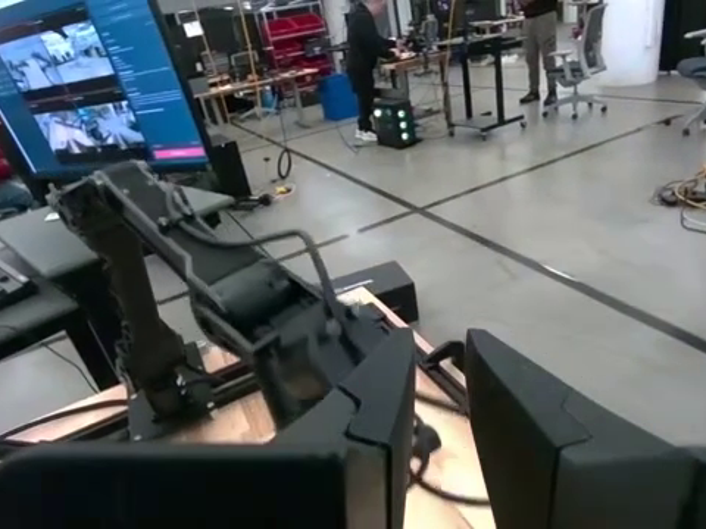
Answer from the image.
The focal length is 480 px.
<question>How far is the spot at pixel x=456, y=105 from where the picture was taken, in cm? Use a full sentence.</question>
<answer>The camera is separated from the spot at pixel x=456, y=105 by 582.8 cm.</answer>
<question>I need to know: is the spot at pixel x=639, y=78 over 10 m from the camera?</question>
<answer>no</answer>
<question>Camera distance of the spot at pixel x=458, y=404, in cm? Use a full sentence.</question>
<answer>In camera coordinates, the spot at pixel x=458, y=404 has a depth of 67.4 cm.</answer>
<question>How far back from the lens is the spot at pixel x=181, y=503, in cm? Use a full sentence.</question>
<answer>The spot at pixel x=181, y=503 is at a depth of 3.7 cm.</answer>
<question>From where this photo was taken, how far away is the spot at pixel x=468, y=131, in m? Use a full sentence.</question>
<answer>In camera coordinates, the spot at pixel x=468, y=131 has a depth of 5.309 m.</answer>
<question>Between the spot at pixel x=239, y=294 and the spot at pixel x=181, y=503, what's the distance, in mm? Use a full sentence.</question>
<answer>As the crow flies, the spot at pixel x=239, y=294 to the spot at pixel x=181, y=503 is 339 mm.</answer>
